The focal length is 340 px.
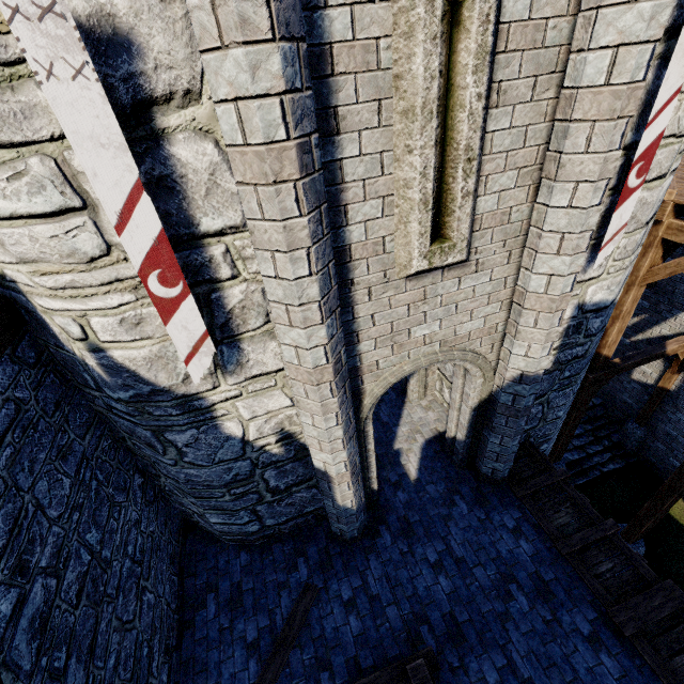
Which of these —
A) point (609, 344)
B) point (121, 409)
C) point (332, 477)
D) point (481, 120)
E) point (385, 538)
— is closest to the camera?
point (481, 120)

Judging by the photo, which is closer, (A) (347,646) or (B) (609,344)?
(A) (347,646)

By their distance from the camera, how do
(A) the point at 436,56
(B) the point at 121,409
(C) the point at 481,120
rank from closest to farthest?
1. (A) the point at 436,56
2. (C) the point at 481,120
3. (B) the point at 121,409

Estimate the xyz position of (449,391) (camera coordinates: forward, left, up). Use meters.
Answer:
(7.65, -2.40, -1.11)

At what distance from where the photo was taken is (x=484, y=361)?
4.91 meters

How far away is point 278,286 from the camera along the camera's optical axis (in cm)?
291

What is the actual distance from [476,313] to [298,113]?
322 centimetres

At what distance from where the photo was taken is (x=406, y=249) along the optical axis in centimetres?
350

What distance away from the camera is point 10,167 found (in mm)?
2355

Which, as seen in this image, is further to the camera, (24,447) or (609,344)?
(609,344)

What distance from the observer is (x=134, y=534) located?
4789 millimetres

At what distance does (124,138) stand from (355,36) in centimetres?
177

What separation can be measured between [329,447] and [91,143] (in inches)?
140

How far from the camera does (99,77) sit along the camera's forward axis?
2.22 m

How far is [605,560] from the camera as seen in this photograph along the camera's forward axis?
5344mm

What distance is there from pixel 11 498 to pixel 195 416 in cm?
165

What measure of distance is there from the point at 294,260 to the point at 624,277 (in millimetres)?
5345

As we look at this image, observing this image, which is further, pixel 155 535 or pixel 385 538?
pixel 385 538

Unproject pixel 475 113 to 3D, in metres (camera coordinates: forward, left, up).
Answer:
(2.90, -1.13, 1.93)

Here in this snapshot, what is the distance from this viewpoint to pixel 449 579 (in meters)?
5.36

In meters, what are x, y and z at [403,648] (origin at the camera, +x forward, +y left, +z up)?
(4.79, -0.86, -4.29)

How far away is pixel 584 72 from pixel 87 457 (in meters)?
6.48

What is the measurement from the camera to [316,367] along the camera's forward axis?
3.41 m
